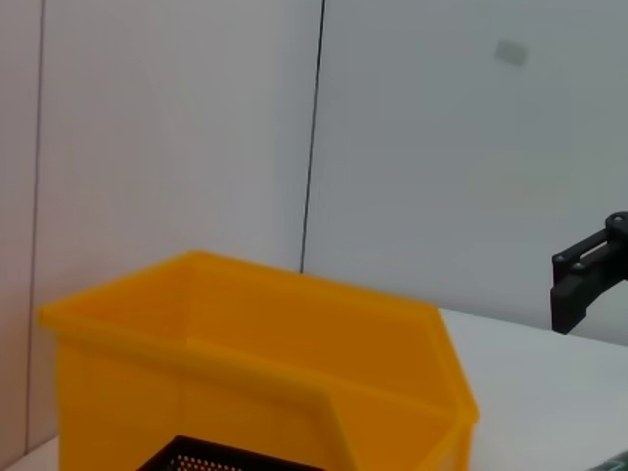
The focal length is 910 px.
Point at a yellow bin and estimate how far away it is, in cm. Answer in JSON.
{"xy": [257, 392], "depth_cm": 45.1}
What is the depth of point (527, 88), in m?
0.87
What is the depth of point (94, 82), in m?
0.59
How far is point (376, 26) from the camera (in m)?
0.90
